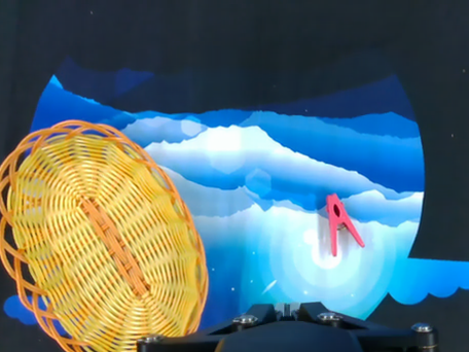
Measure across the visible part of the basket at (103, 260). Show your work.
Physical span ≈ 14.7 cm
Opposite edges: (18, 292), (177, 191)
Span in pixels = √((177 − 18)² + (292 − 191)²) = 188 px
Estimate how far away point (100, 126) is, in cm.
38.4
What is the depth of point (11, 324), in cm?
41.1
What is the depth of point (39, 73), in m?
0.423
